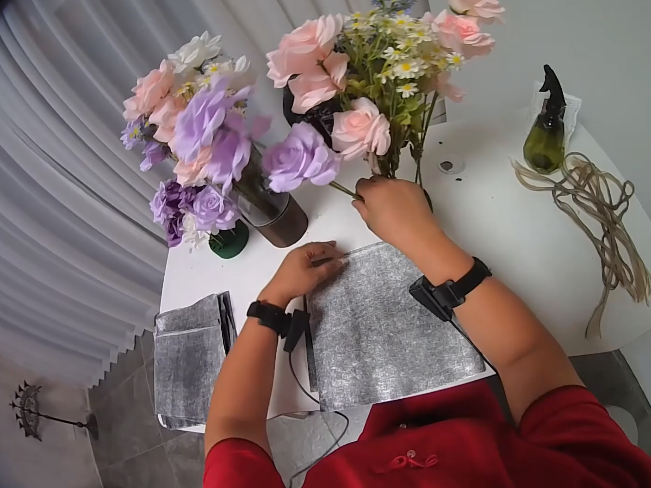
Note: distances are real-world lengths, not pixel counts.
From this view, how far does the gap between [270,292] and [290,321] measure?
0.058 meters

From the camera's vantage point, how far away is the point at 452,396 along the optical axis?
1.371 feet

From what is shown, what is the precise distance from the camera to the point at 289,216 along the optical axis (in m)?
0.544

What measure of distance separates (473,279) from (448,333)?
0.409 feet

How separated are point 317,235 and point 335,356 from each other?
25.0cm

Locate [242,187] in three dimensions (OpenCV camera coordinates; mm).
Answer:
(-144, -97, 470)

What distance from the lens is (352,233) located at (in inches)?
22.50

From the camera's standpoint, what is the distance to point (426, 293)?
0.360 metres

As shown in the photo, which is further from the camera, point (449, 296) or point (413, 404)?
point (413, 404)

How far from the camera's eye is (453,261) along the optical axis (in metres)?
0.316

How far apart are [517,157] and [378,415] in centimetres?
61.9

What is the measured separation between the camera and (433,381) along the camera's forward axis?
363 mm

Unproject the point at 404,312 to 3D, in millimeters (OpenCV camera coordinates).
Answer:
(125, 110, 434)

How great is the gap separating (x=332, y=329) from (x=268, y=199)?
26.5 cm

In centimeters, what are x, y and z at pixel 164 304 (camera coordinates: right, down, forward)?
(-45.3, 15.8, 69.0)

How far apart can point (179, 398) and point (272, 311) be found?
1.206 ft

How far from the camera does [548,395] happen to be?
0.189m

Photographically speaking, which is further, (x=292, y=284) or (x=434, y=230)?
(x=292, y=284)

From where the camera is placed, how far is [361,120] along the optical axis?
0.289 m

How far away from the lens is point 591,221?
0.350m
